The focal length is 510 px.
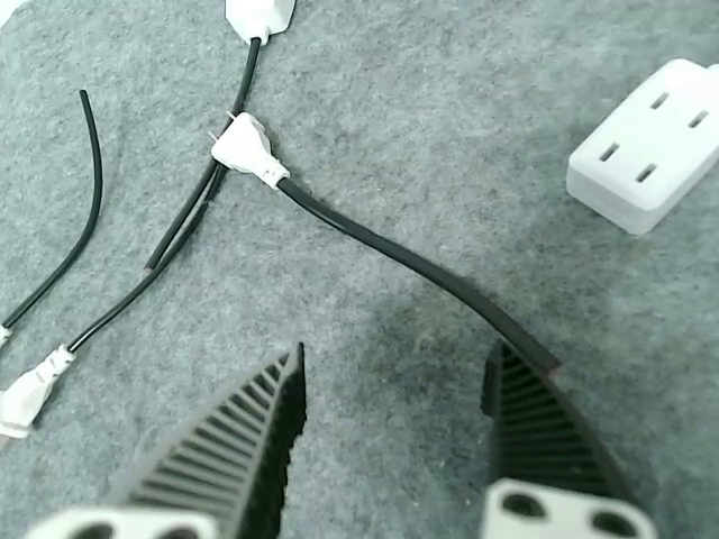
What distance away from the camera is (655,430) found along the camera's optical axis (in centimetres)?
12.5

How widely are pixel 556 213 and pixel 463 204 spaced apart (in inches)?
1.09

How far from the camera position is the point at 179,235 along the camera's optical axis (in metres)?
0.20

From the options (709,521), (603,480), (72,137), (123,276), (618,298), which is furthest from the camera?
(72,137)

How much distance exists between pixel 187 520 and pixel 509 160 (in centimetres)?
13.4

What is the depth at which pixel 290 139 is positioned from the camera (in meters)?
0.19

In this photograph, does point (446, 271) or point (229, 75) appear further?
point (229, 75)

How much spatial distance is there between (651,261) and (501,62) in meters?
0.08

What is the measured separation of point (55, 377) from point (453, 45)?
0.19 metres

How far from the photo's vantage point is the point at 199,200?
198mm

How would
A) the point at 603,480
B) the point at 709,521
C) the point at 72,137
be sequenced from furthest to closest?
the point at 72,137 → the point at 709,521 → the point at 603,480

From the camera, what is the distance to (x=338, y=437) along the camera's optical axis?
5.90 inches

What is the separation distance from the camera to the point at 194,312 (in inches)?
7.18

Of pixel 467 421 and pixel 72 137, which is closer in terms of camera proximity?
pixel 467 421

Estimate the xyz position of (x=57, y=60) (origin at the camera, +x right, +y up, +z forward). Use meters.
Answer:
(-0.156, 0.111, 0.265)

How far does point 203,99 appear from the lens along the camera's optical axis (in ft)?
0.72

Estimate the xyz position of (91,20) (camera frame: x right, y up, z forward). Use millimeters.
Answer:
(-139, 132, 267)

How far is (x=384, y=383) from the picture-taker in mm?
151

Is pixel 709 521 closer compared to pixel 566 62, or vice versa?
pixel 709 521

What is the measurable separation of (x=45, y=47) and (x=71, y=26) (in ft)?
0.06

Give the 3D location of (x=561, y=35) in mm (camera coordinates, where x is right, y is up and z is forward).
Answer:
(68, 78, 169)

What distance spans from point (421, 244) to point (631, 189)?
0.196 feet

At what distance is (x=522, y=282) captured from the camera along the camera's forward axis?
0.15 meters
